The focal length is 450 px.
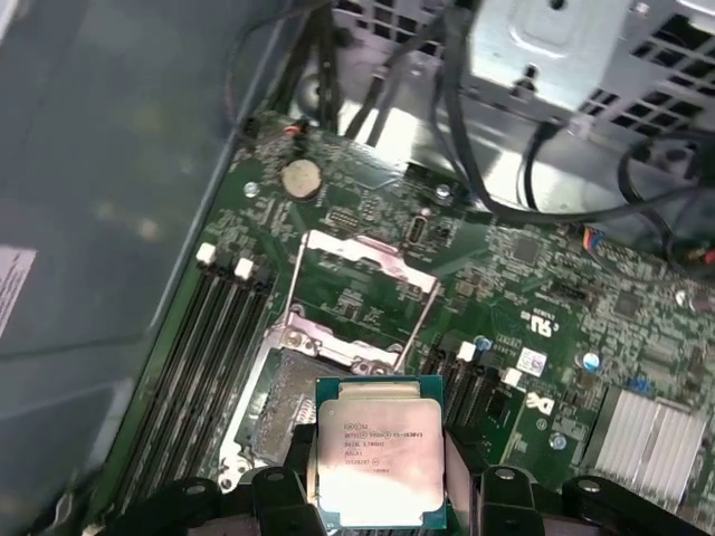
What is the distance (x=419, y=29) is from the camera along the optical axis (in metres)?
0.227

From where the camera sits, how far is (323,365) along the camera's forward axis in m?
0.224

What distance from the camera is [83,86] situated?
0.396 ft

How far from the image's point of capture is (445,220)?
232mm

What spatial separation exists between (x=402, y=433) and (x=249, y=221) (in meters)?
0.137

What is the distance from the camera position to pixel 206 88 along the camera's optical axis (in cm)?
18.8

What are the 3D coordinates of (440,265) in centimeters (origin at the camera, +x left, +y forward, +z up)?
(-4.5, 23.1, 0.4)

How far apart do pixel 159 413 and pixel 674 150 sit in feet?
1.023

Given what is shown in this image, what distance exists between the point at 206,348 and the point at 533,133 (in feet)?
0.700

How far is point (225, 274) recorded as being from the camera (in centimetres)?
22.0

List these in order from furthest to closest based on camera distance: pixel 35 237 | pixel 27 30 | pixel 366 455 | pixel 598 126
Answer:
pixel 598 126
pixel 366 455
pixel 35 237
pixel 27 30

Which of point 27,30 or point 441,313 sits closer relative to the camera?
point 27,30

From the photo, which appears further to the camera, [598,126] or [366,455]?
[598,126]

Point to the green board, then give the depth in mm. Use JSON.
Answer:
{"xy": [536, 285], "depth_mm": 229}

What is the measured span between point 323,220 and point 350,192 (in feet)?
0.067

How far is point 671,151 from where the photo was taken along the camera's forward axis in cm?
24.4

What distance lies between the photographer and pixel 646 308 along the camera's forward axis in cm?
22.7

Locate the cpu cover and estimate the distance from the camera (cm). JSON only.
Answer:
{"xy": [387, 261], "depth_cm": 23.0}

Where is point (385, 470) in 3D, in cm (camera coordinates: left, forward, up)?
(-1.1, 15.2, -6.8)
